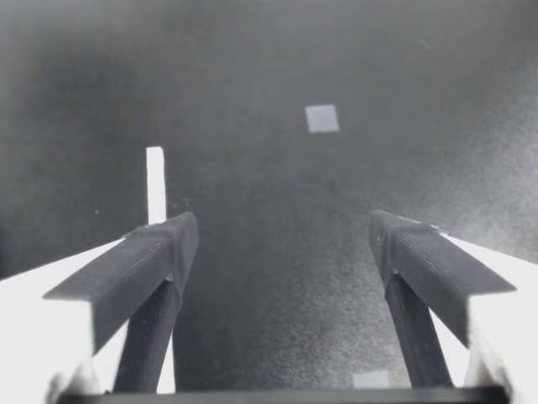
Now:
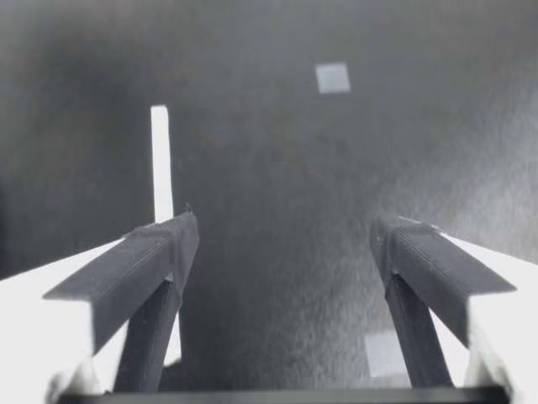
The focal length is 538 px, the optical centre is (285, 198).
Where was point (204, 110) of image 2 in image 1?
[198, 150]
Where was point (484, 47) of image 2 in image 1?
[468, 89]
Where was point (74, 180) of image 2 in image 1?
[70, 218]
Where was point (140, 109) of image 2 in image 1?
[136, 148]
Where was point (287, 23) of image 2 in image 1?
[279, 65]
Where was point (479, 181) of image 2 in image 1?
[464, 220]
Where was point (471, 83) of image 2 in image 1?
[455, 124]
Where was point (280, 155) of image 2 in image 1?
[271, 194]
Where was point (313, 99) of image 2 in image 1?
[304, 139]
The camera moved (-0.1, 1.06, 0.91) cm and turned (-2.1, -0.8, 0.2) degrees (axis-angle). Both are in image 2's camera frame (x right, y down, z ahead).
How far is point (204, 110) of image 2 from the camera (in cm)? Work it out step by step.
Same point in image 1: (198, 150)
Lens distortion: small
With the camera's turn undone = (198, 150) rotated by (2.1, 0.8, -0.2) degrees = (205, 130)
Shift in y = 130 - 110 = 20 px
Pixels from centre = 130 - 198 = -68 px
Depth = (focal length * move down - pixels from centre * move ahead) / shift = (538 * 1.06 - (-68) * 0.91) / 20 = (570.28 - (-61.88)) / 20 = 632.16 / 20 = 31.6 cm
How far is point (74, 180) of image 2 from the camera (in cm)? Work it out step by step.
Same point in image 1: (70, 218)
Lens distortion: small
With the camera's turn undone = (70, 218) rotated by (2.1, 0.8, -0.2) degrees = (79, 199)
Shift in y = 199 - 180 = 19 px
Pixels from centre = 199 - 198 = 1 px
Depth = (focal length * move down - pixels from centre * move ahead) / shift = (538 * 1.06 - 1 * 0.91) / 19 = (570.28 - 0.91) / 19 = 569.37 / 19 = 30.0 cm
